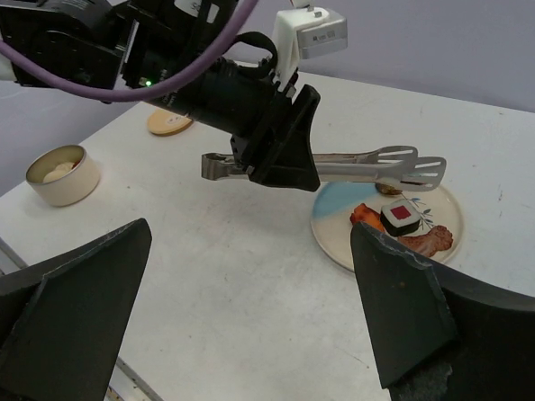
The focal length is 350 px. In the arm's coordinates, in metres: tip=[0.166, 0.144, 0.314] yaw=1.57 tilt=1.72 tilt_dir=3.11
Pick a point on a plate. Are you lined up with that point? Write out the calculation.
Plate: at (437, 205)
Going straight down, the gripper lands: below the picture
Gap right in the picture ~ 0.203 m
Gap up in the picture ~ 0.261 m
Picture right, in the arm's axes = (cos(yaw), sin(yaw)) = (cos(1.57), sin(1.57)) = (0.001, 1.000)
Picture up, in the arm's axes = (-sin(yaw), cos(yaw)) = (-1.000, 0.001)
Move = gap right * picture right + gap up * picture up = 0.203 * (0.001, 1.000) + 0.261 * (-1.000, 0.001) = (-0.261, 0.203) m
Target = tip + move = (0.166, 0.144) + (-0.261, 0.203) = (-0.095, 0.347) m
Length of the move = sqrt((-0.261)**2 + 0.203**2) = 0.331 m
Lined up (within 0.02 m)? 0.331 >= 0.02, so no
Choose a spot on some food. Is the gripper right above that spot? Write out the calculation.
Food: at (439, 239)
Going straight down, the gripper lands: below the picture
Gap right in the picture ~ 0.182 m
Gap up in the picture ~ 0.195 m
Picture right, in the arm's axes = (cos(yaw), sin(yaw)) = (cos(1.57), sin(1.57)) = (0.001, 1.000)
Picture up, in the arm's axes = (-sin(yaw), cos(yaw)) = (-1.000, 0.001)
Move = gap right * picture right + gap up * picture up = 0.182 * (0.001, 1.000) + 0.195 * (-1.000, 0.001) = (-0.195, 0.182) m
Target = tip + move = (0.166, 0.144) + (-0.195, 0.182) = (-0.029, 0.326) m
Length of the move = sqrt((-0.195)**2 + 0.182**2) = 0.267 m
Lined up (within 0.02 m)? 0.267 >= 0.02, so no
